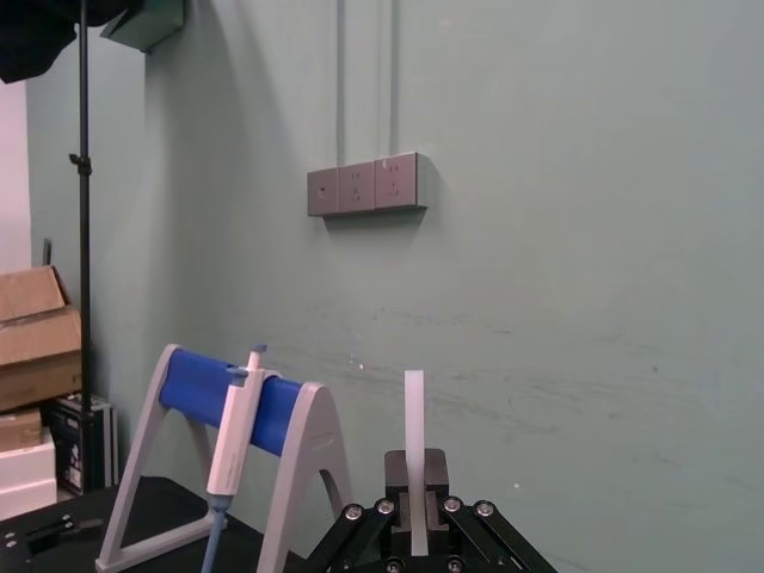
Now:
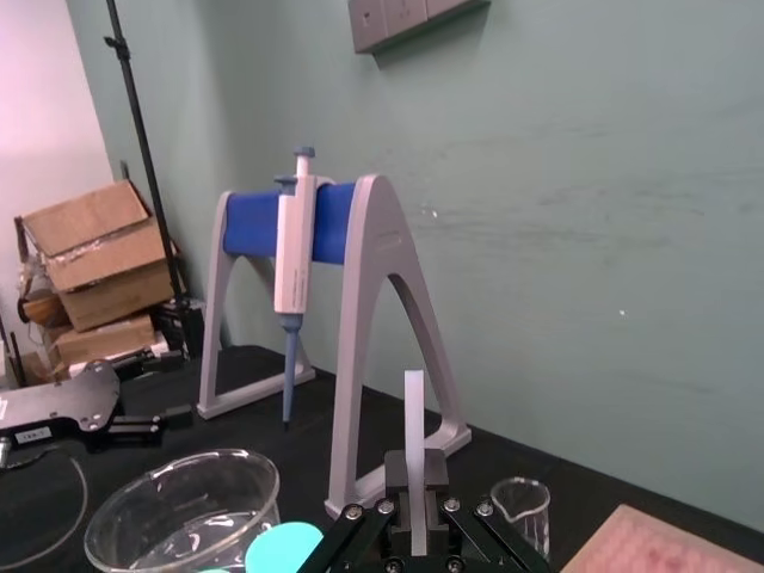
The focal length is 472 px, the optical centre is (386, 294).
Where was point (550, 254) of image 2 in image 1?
[460, 424]
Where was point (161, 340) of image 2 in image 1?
[48, 440]
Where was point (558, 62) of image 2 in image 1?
[477, 268]
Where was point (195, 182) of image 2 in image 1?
[125, 281]
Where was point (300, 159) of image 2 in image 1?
[252, 354]
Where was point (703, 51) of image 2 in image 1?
[583, 290]
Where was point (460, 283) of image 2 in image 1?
[377, 434]
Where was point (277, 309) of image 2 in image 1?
[210, 490]
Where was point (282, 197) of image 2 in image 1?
[231, 387]
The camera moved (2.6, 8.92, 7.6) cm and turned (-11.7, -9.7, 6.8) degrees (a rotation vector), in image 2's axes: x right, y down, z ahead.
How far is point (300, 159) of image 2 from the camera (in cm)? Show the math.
Match in image 1: (252, 354)
Lens distortion: small
With the camera's turn undone = (252, 354) rotated by (11.7, 9.7, -6.8) degrees = (338, 267)
Parallax in y = 267 - 159 = 108 px
Pixels from centre = 267 - 294 = -27 px
Depth = (focal length * move down - pixels from centre * move ahead) / parallax = (472 * 8.92 - (-27) * 7.6) / 108 = (4210.24 - (-205.2)) / 108 = 4415.44 / 108 = 40.9 cm
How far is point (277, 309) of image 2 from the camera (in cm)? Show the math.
Match in image 1: (210, 490)
Lens distortion: small
With the camera's turn undone = (210, 490) rotated by (11.7, 9.7, -6.8) degrees = (320, 392)
Parallax in y = 392 - 309 = 83 px
Pixels from centre = 392 - 294 = 98 px
Depth = (focal length * move down - pixels from centre * move ahead) / parallax = (472 * 8.92 - 98 * 7.6) / 83 = (4210.24 - 744.8) / 83 = 3465.44 / 83 = 41.8 cm
